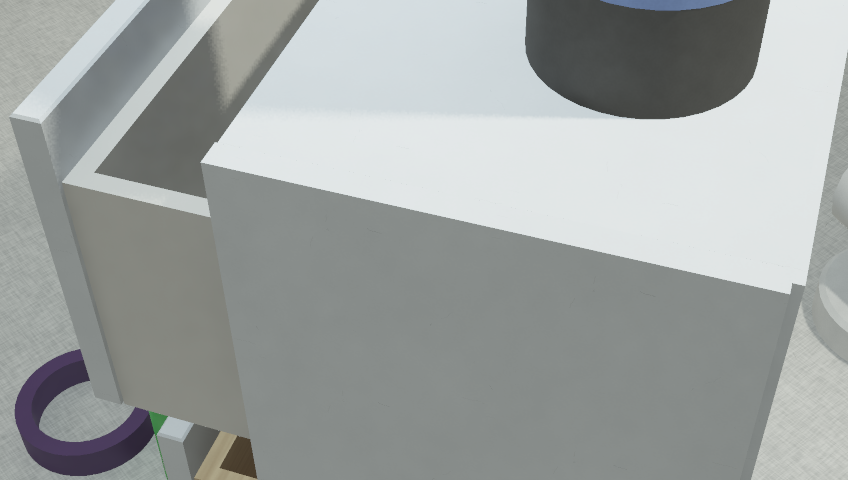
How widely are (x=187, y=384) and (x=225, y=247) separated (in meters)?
0.110

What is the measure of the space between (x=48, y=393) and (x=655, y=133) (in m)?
0.668

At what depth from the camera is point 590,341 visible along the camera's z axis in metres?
0.377

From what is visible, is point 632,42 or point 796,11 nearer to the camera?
point 632,42

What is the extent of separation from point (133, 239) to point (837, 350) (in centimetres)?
66.7

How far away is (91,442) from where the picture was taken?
0.888 meters

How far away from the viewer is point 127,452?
0.900 metres

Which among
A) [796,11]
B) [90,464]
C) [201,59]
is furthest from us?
[90,464]

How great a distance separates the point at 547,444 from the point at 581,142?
10.2cm

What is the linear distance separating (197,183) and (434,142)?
166mm

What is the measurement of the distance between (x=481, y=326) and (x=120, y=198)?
0.134 m

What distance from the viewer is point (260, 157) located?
38.2 cm

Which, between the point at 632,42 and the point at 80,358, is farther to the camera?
the point at 80,358

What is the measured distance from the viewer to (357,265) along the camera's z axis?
388mm

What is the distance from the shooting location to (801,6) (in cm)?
43.6

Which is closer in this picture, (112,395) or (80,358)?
(112,395)

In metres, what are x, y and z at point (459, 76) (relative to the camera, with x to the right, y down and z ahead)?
(0.011, -0.053, 0.410)

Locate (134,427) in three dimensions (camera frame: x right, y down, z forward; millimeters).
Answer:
(-204, 132, 897)

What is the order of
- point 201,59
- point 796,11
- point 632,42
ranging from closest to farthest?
1. point 632,42
2. point 796,11
3. point 201,59

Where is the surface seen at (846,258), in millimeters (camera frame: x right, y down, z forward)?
(329, 14, 992)

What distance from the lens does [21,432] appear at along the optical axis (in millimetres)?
895

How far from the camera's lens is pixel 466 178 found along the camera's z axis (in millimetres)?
374

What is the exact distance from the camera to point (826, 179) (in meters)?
1.111
